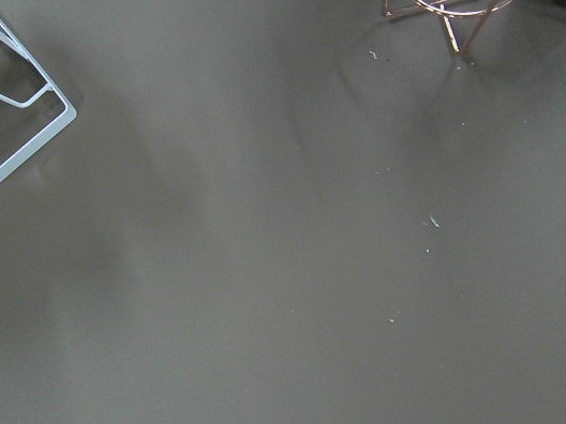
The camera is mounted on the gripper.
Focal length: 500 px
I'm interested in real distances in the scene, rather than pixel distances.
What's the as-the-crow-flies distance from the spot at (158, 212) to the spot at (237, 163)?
Straight line: 2.7 in.
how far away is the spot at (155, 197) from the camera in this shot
Roughly 14.2 in from the viewpoint.
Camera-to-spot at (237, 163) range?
The depth is 14.1 in.
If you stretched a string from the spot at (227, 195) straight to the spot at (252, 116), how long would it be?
Close to 2.4 in.
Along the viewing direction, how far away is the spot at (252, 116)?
14.3 in or so.
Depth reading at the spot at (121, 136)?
14.5 in, roughly.
